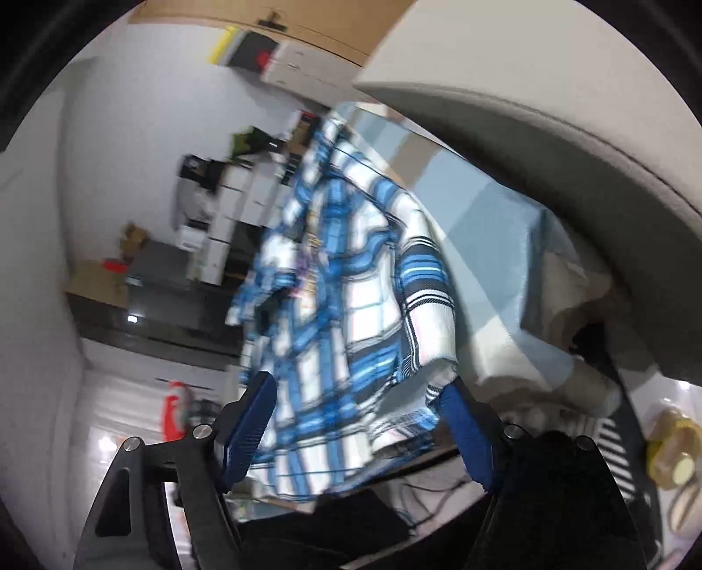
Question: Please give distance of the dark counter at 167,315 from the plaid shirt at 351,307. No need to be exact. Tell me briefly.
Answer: Best guess: 224cm.

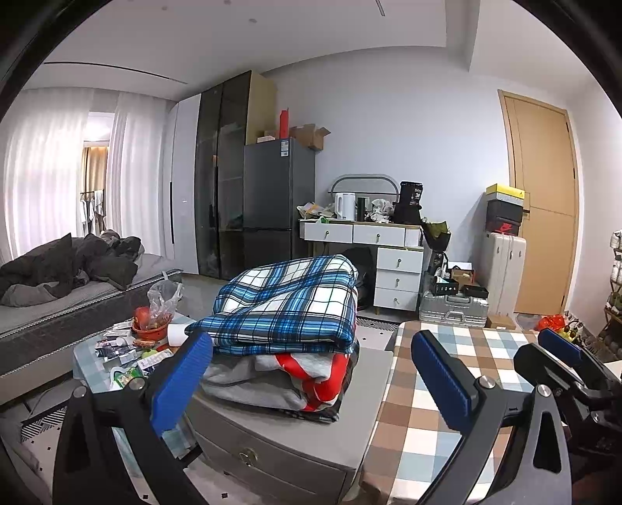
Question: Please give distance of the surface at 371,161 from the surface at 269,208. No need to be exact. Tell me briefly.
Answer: Best guess: 91cm.

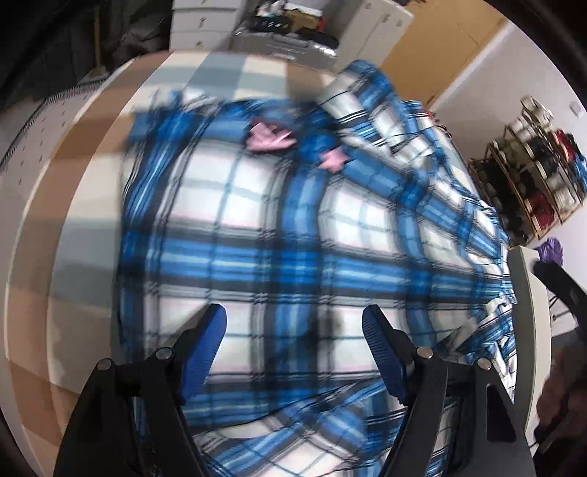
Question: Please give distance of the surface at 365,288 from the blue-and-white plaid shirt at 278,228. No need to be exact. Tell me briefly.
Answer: Best guess: 7cm.

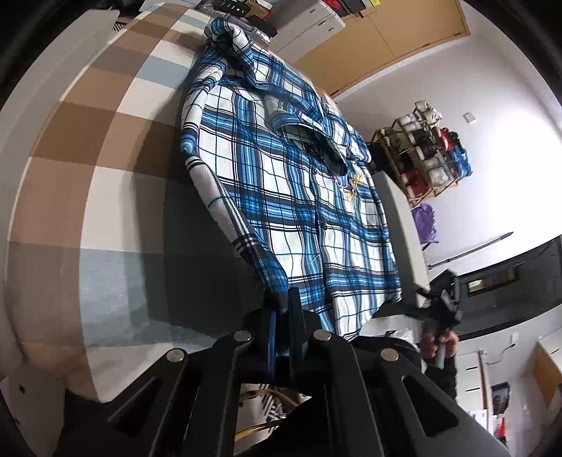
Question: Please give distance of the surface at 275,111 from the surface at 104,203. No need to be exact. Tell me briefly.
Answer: Best guess: 24cm.

